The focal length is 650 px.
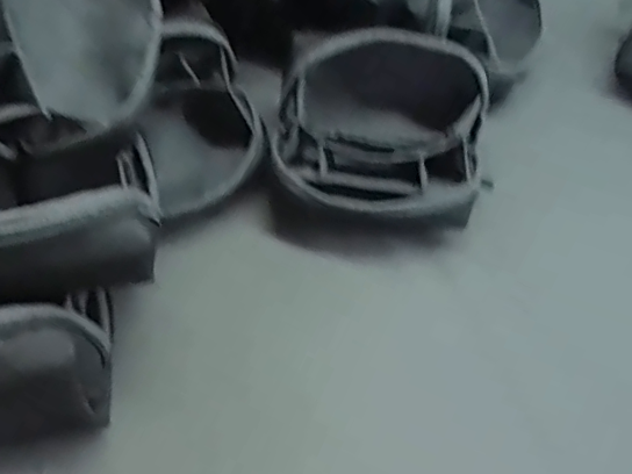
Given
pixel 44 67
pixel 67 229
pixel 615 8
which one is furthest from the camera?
pixel 615 8

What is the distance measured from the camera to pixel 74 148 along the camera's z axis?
15.20 inches

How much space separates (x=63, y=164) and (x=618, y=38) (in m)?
0.551

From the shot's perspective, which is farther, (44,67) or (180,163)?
(180,163)

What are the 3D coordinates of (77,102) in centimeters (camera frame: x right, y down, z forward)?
(-15.4, -8.7, 41.8)

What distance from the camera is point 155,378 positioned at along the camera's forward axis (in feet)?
1.704

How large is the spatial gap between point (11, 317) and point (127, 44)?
183mm

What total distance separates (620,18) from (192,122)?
1.480 ft

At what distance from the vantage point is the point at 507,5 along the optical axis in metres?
0.681

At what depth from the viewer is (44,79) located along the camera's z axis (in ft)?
1.366

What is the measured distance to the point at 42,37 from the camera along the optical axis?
0.423 metres

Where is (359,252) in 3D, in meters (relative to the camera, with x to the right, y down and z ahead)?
(0.038, 0.014, 0.562)

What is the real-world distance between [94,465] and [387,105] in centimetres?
38.3

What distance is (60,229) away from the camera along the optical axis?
34.1 cm

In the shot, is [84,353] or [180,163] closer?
[84,353]

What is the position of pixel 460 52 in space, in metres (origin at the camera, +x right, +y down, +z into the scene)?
(0.114, -0.145, 0.508)

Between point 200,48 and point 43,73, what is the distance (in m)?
0.146

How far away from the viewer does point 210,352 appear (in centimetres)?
53.9

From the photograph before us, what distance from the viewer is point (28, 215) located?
0.338 metres

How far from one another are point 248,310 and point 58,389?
7.70 inches

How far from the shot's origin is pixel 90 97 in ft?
1.379

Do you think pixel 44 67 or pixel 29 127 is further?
pixel 44 67

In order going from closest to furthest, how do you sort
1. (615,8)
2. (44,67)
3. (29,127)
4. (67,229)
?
(67,229) < (29,127) < (44,67) < (615,8)
